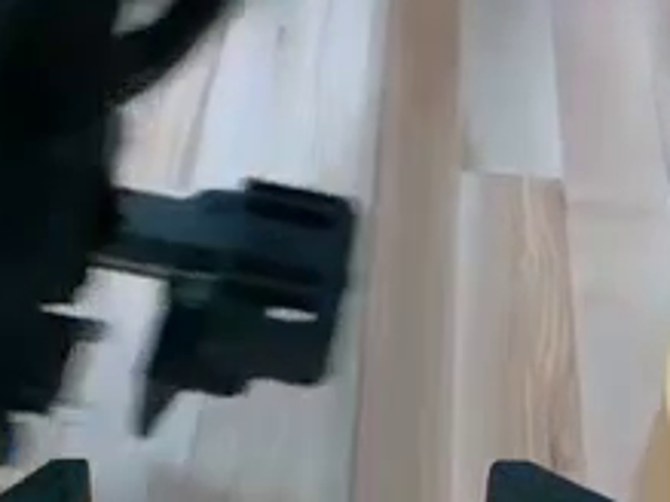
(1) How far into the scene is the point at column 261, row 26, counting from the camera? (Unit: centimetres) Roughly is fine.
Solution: around 50 centimetres
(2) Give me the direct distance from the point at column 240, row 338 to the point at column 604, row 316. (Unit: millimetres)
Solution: around 192 millimetres
